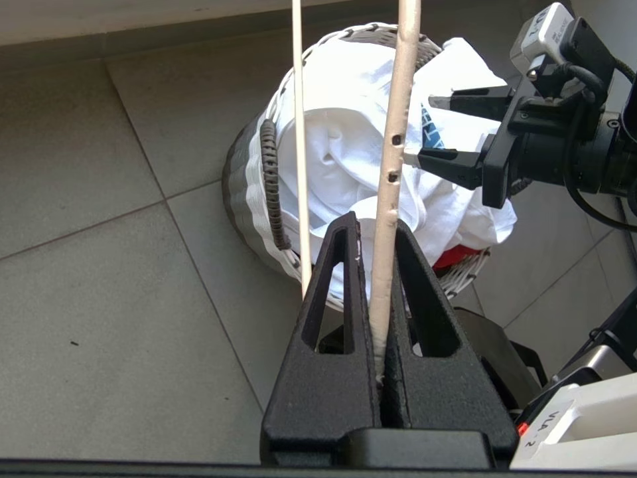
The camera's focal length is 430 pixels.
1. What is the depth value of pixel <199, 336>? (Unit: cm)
Approximately 70.6 centimeters.
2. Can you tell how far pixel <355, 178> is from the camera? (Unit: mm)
435 millimeters or so.
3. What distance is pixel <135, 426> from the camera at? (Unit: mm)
I'd say 647 millimeters.
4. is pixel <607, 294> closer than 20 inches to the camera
nope
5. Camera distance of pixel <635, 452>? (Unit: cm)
Depth: 33.0 centimeters.
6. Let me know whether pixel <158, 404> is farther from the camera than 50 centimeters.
yep
